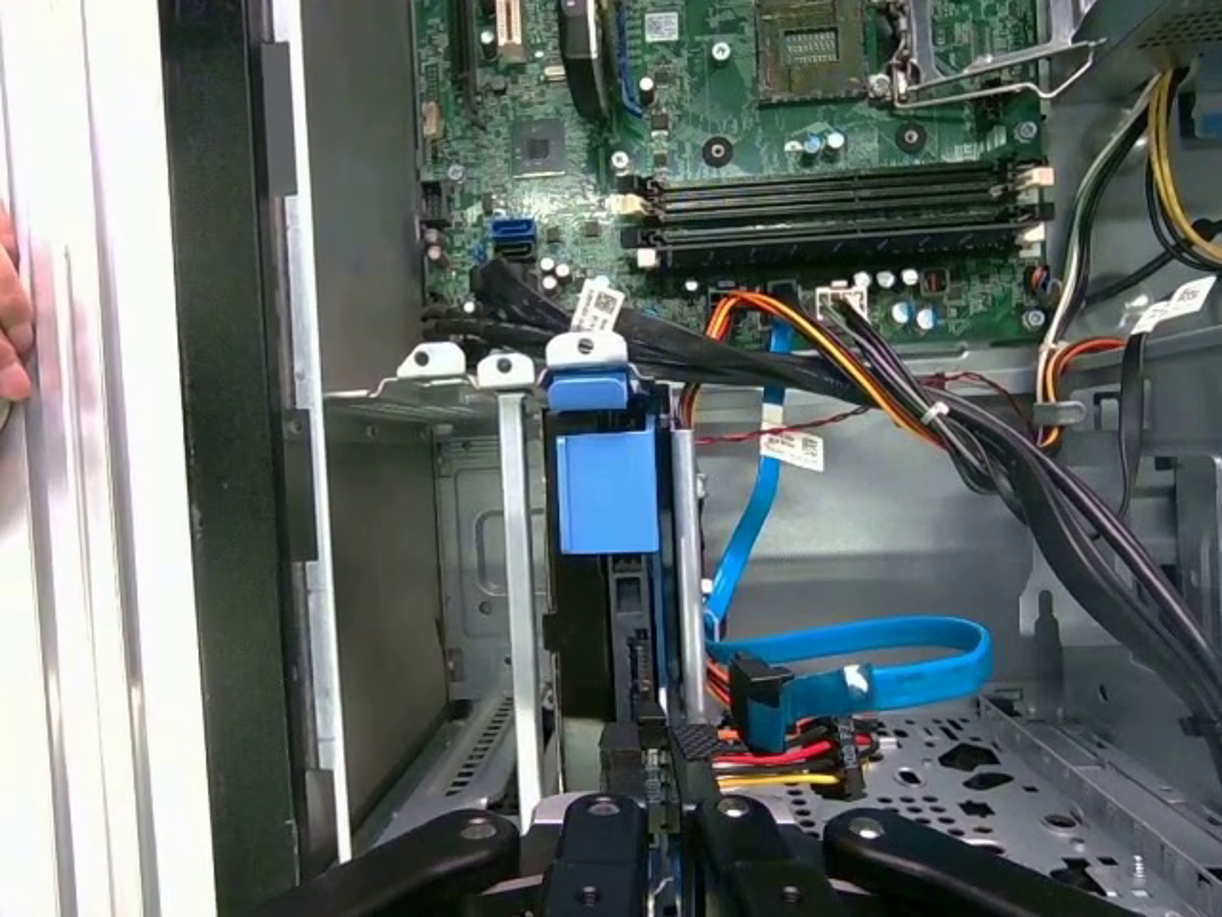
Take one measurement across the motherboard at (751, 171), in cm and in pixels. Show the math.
Real size ≈ 24.0 cm
Edges: (421, 171), (1049, 171)
Size in pixels = 1049 - 421 = 628 px
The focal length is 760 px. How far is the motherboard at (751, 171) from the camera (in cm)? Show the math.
Depth = focal length × real size / size in pixels = 760 × 24.0 / 628 = 29.0 cm
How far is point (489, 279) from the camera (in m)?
0.257
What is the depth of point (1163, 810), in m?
0.216
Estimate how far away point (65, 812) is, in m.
0.345
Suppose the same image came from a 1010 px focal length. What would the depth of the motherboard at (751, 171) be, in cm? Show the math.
Depth = focal length × real size / size in pixels = 1010 × 24.0 / 628 = 38.6 cm
